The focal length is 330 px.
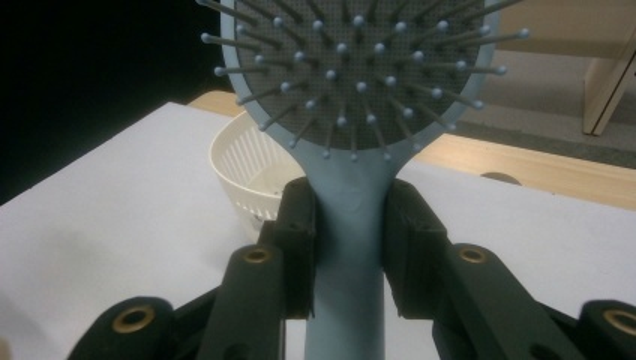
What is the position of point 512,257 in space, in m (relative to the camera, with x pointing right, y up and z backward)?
(0.172, -0.068, -0.286)

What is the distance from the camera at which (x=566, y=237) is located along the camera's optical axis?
0.964 ft

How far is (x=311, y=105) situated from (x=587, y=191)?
414 millimetres

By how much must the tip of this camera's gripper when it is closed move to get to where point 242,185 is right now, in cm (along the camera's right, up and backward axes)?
(-8.6, 0.1, -22.3)

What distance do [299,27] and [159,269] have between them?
0.316 metres

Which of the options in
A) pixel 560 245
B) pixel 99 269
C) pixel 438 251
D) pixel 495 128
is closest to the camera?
pixel 438 251

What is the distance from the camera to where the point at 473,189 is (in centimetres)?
35.2

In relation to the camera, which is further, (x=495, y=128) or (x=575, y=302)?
(x=495, y=128)

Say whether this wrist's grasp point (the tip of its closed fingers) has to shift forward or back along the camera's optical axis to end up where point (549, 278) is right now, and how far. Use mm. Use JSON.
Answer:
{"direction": "forward", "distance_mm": 154}

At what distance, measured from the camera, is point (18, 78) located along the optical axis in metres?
0.632

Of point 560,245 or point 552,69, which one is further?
point 552,69

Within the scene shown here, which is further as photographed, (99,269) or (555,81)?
(555,81)

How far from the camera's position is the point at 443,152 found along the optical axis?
0.438 meters

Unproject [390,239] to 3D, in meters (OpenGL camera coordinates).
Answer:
(0.019, -0.016, -0.086)

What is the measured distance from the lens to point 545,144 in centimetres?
141.8

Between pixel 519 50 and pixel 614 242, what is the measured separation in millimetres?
1476

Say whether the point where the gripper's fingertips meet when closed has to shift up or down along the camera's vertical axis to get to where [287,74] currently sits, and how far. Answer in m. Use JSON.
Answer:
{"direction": "up", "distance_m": 0.033}

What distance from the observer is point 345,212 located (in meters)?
0.089

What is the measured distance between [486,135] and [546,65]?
0.888 metres

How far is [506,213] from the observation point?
1.059ft

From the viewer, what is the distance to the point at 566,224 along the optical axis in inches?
12.00

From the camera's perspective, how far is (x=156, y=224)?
37.2 centimetres

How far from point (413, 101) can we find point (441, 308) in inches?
1.93

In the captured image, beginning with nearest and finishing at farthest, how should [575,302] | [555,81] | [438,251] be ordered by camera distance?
1. [438,251]
2. [575,302]
3. [555,81]

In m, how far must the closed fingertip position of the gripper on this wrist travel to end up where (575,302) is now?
0.251

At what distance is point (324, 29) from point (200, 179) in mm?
384

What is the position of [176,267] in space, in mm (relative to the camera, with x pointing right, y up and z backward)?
(-140, -87, -322)
